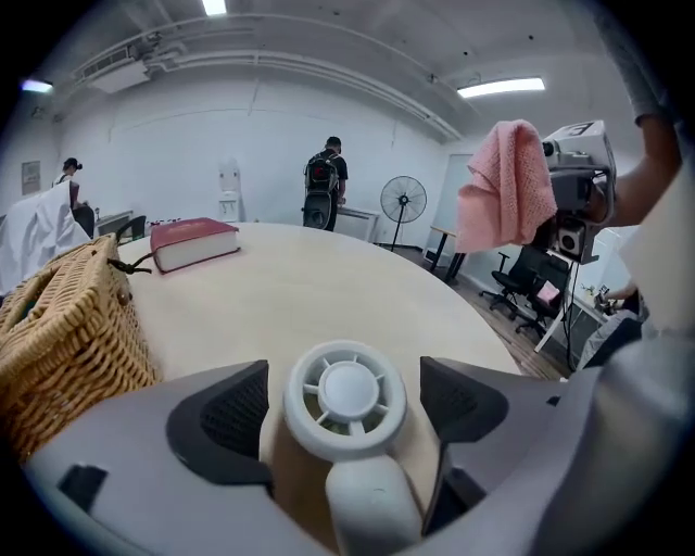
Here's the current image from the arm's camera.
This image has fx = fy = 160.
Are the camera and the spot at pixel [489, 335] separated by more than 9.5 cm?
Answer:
yes
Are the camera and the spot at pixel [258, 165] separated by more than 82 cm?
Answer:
yes
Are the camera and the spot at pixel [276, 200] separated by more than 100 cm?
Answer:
yes
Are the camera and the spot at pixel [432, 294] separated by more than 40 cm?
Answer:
no
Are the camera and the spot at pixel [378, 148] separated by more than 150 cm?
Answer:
yes
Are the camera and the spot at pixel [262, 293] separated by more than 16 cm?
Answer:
yes
